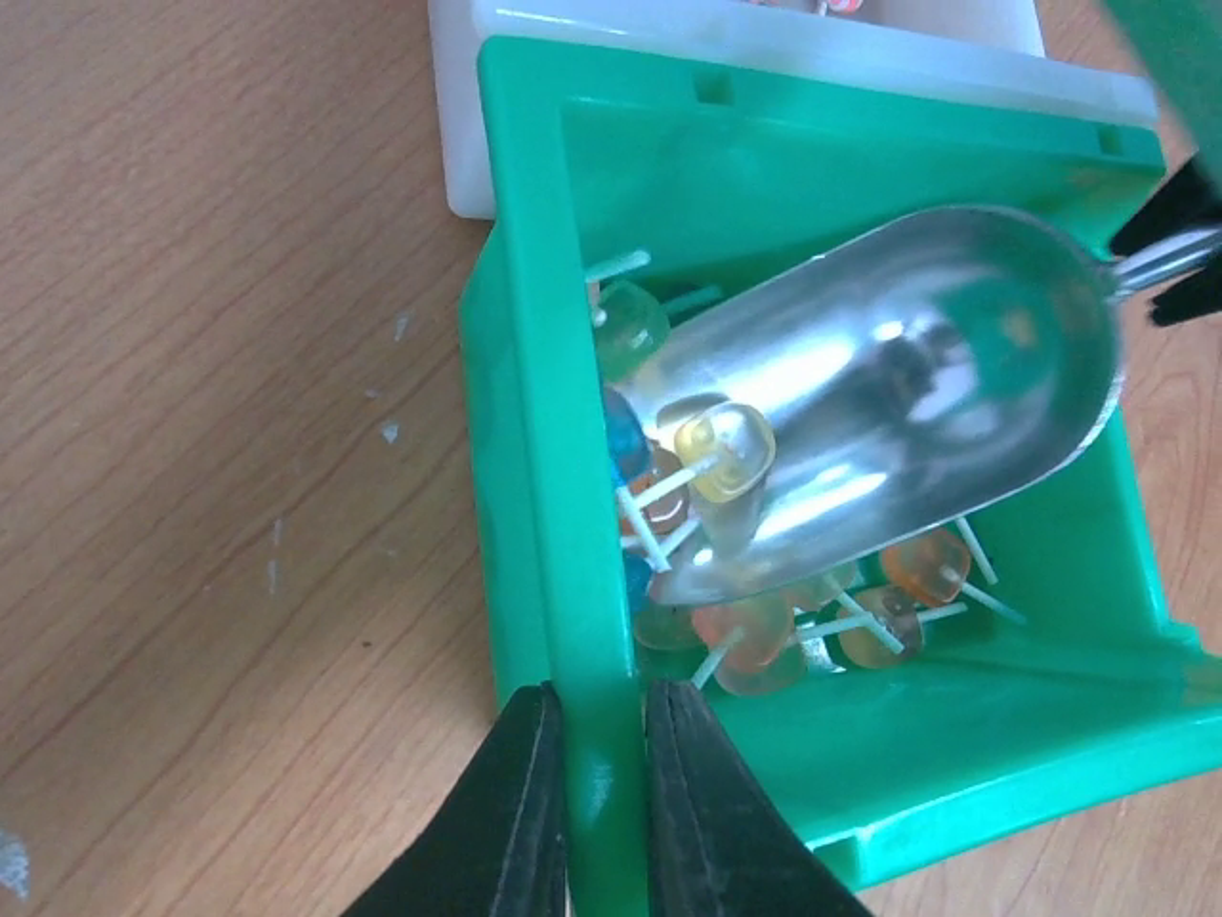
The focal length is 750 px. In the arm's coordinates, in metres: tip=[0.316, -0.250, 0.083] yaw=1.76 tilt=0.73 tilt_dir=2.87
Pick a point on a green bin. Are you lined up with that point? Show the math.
Green bin: at (728, 170)
Where the gripper would land if it went straight down: (609, 731)
Offset right in the image ~ 0.025 m
Offset up in the image ~ 0.090 m
Image right, in the arm's axes = (cos(yaw), sin(yaw)) = (cos(1.76), sin(1.76)) = (-0.188, 0.982)
Image up, in the arm's axes = (-sin(yaw), cos(yaw)) = (-0.982, -0.188)
Move = offset right * image right + offset up * image up = 0.025 * (-0.188, 0.982) + 0.090 * (-0.982, -0.188) = (-0.093, 0.008) m
Goal = tip + move = (0.316, -0.250) + (-0.093, 0.008) = (0.223, -0.242) m
Distance to move = sqrt((-0.093)**2 + 0.008**2) = 0.093 m
Lined up (within 0.02 m)? 0.093 >= 0.02, so no
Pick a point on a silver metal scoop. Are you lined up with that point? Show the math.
Silver metal scoop: at (930, 363)
Where the gripper would land if it went straight down: (609, 731)
Offset right in the image ~ 0.073 m
Offset up in the image ~ 0.062 m
Image right, in the arm's axes = (cos(yaw), sin(yaw)) = (cos(1.76), sin(1.76)) = (-0.188, 0.982)
Image up, in the arm's axes = (-sin(yaw), cos(yaw)) = (-0.982, -0.188)
Move = offset right * image right + offset up * image up = 0.073 * (-0.188, 0.982) + 0.062 * (-0.982, -0.188) = (-0.075, 0.060) m
Goal = tip + move = (0.316, -0.250) + (-0.075, 0.060) = (0.241, -0.190) m
Distance to move = sqrt((-0.075)**2 + 0.060**2) = 0.096 m
Lined up (within 0.02 m)? 0.096 >= 0.02, so no
